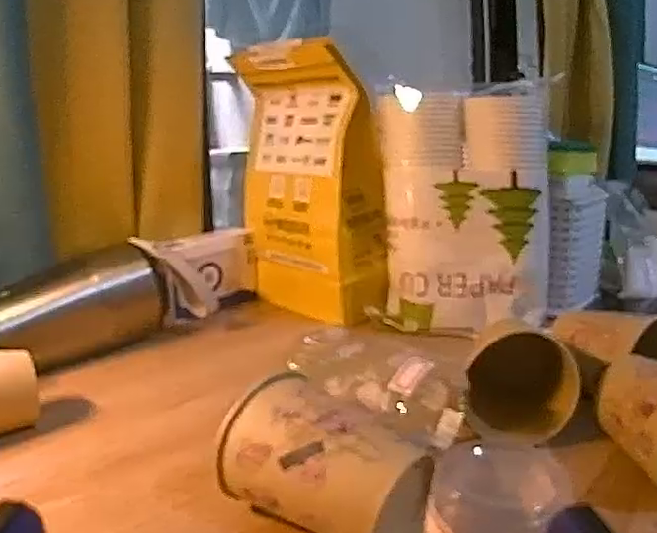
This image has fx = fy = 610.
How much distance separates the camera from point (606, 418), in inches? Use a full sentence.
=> In this image, the depth of point (606, 418) is roughly 13.0 inches.
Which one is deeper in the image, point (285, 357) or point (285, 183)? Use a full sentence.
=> Between point (285, 183) and point (285, 357), the object deeper in the scene is point (285, 183).
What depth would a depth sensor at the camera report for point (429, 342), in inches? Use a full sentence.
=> Looking through the camera, point (429, 342) is about 20.3 inches away.
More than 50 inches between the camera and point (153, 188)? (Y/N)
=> N
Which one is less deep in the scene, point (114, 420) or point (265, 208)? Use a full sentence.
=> Depth-wise, of point (114, 420) and point (265, 208), the nearer is point (114, 420).
